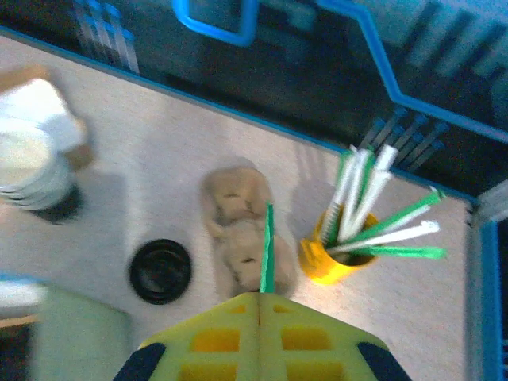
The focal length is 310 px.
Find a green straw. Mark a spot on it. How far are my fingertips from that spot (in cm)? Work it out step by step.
Where the fingertips would meet: at (259, 309), depth ≈ 9.3 cm
Green straw: at (434, 253), depth ≈ 35.2 cm
Forward = object depth - fingertip depth = 35.2 - 9.3 = 25.9 cm
Right of the fingertips ≈ 20.3 cm
Down from the fingertips ≈ 3.4 cm
Total distance = sqrt(forward^2 + right^2 + down^2) = sqrt(25.9^2 + 20.3^2 + 3.4^2) = 33.1 cm
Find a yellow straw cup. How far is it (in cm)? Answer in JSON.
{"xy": [318, 265], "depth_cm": 43.6}
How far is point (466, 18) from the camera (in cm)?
38.4
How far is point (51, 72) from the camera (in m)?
0.63
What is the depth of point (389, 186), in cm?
60.6
